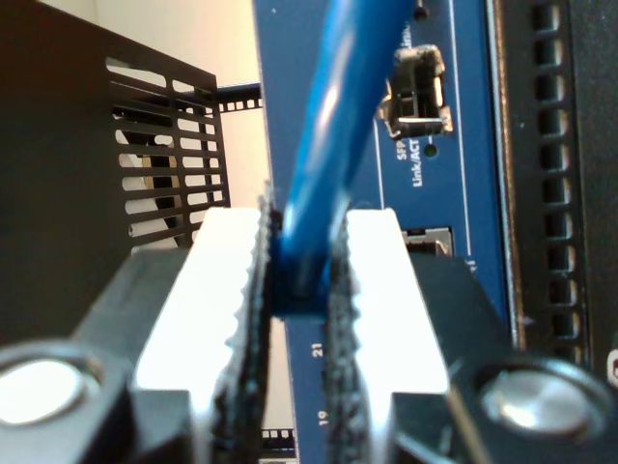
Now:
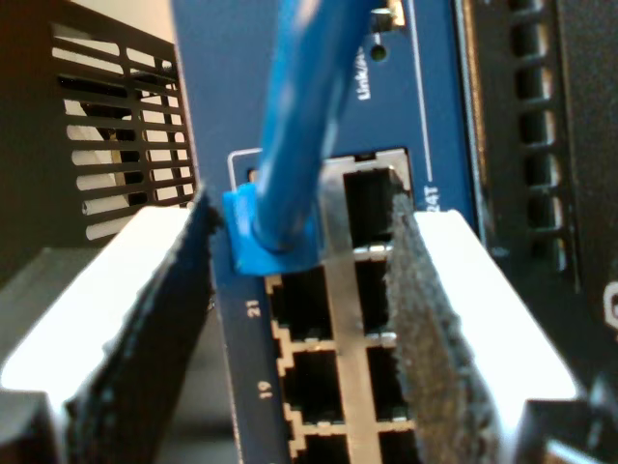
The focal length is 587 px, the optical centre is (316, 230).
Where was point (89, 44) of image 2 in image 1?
[141, 78]
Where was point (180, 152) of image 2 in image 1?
[213, 176]
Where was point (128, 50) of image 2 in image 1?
[174, 82]
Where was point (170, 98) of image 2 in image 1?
[207, 125]
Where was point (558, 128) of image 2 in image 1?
[575, 226]
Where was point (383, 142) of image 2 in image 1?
[432, 221]
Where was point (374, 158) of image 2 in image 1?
[423, 233]
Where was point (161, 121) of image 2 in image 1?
[198, 147]
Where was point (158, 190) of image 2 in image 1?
[192, 214]
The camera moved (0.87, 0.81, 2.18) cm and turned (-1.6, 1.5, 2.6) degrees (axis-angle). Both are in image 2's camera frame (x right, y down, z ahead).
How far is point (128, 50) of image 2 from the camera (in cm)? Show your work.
Match in image 1: (174, 82)
Lens distortion: small
With the camera's turn undone = (174, 82) rotated by (1.6, -1.5, -2.6) degrees = (149, 70)
Parallax in x = 149 - 128 = 21 px
Pixels from centre = 149 - 316 = -167 px
Depth = (focal length * move right - pixels from centre * move ahead) / parallax = (587 * 0.87 - (-167) * 2.18) / 21 = (510.69 - (-364.06)) / 21 = 874.75 / 21 = 41.7 cm
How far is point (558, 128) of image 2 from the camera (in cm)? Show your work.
Match in image 1: (575, 226)
Lens distortion: small
With the camera's turn undone = (575, 226) rotated by (1.6, -1.5, -2.6) degrees = (556, 198)
Parallax in y = 198 - 128 = 70 px
Pixels from centre = 198 - 230 = -32 px
Depth = (focal length * move down - pixels from centre * move ahead) / parallax = (587 * 0.81 - (-32) * 2.18) / 70 = (475.47 - (-69.76)) / 70 = 545.23 / 70 = 7.8 cm
